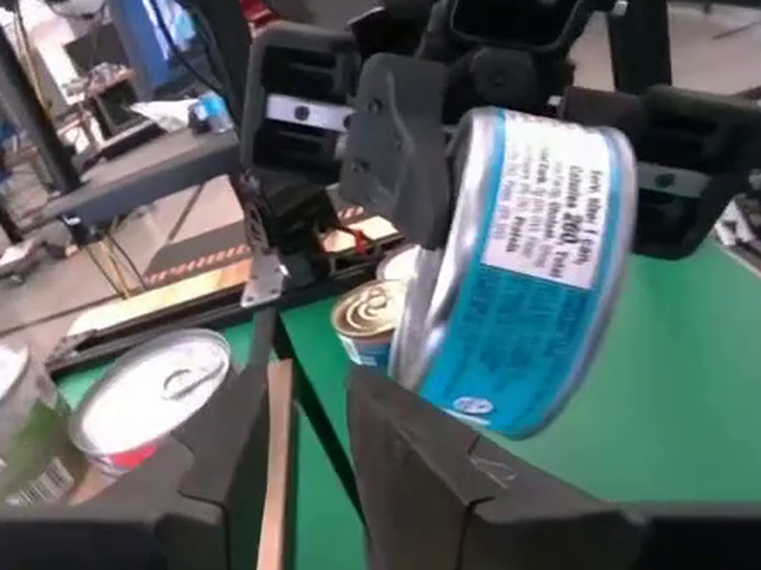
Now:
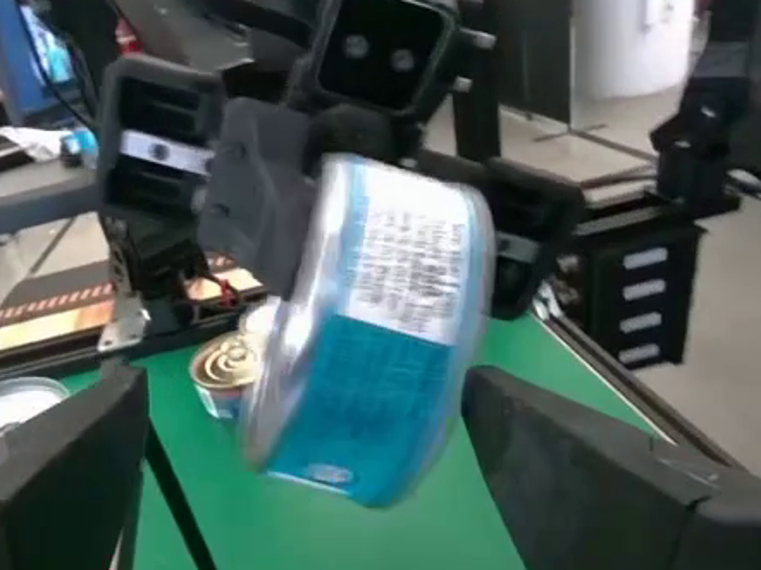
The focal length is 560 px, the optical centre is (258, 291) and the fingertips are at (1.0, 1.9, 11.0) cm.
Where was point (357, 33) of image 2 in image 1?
out of view
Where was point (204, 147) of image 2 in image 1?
[343, 104]
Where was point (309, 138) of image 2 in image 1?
[446, 87]
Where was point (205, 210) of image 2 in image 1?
[345, 165]
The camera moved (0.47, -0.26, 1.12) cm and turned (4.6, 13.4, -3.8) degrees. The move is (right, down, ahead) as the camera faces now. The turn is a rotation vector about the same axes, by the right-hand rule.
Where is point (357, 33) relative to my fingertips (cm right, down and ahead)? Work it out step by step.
Same point in image 1: out of view, so can't triangulate
Depth by eye ≈ 19.9 cm
Right of the camera = (x - centre x) · depth / focal length = (357 - 258) · 19.9 / 560 = 3.5 cm
Down from the camera = (y - centre y) · depth / focal length = (33 - 291) · 19.9 / 560 = -9.2 cm
From the fingertips = (right, down, depth) - fingertips = (3.5, -9.2, 19.9) - (1.0, 1.9, 11.0) = (2.5, -11.1, 8.9) cm
Would closing now pinch that exact spot? no
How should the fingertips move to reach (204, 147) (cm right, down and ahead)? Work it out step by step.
Same point in image 1: (343, 104)
Lens distortion: small, but the point shifts too little to triangulate reliably
Depth by eye ≈ 21.0 cm
Right of the camera = (x - centre x) · depth / focal length = (204 - 258) · 21.0 / 560 = -2.0 cm
Down from the camera = (y - centre y) · depth / focal length = (147 - 291) · 21.0 / 560 = -5.4 cm
From the fingertips = (right, down, depth) - fingertips = (-2.0, -5.4, 21.0) - (1.0, 1.9, 11.0) = (-3.0, -7.3, 10.0) cm
Would closing now pinch that exact spot? no
